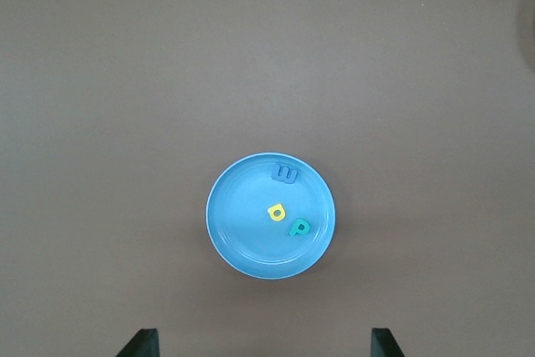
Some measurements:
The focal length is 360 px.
The blue plate seen at (268, 240) — how far ahead of the fingertips along the approach axis? In centimeters, please. -> 41.1
